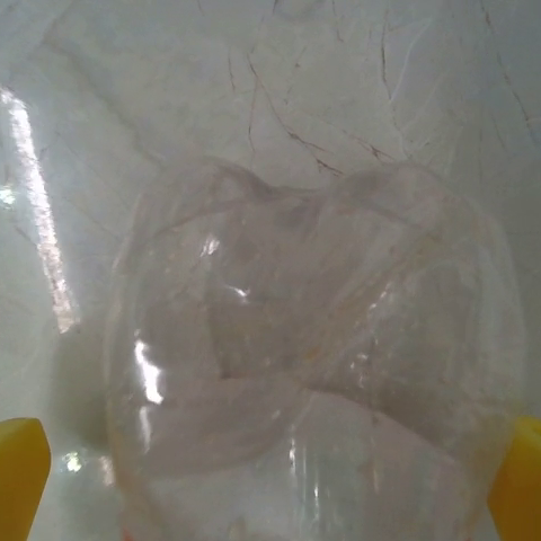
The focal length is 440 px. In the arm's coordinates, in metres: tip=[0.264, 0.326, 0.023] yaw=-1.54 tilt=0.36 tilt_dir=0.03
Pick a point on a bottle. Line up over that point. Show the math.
Bottle: pixel (313, 338)
Spot straight below the gripper: (257, 439)
Error right in the picture: about 0.013 m
Error up in the picture: about 0.020 m
Picture right, in the arm's axes = (cos(yaw), sin(yaw)) = (cos(-1.54), sin(-1.54)) = (0.031, -1.000)
Picture up, in the arm's axes = (-sin(yaw), cos(yaw)) = (1.000, 0.031)
Move = error right * picture right + error up * picture up = 0.013 * (0.031, -1.000) + 0.020 * (1.000, 0.031) = (0.020, -0.012) m
Target = tip + move = (0.264, 0.326) + (0.020, -0.012) = (0.284, 0.314) m
Length of the move = sqrt(0.020^2 + (-0.012)^2) = 0.023 m
Lined up before the move (within 0.02 m)? 0.023 >= 0.02, so no
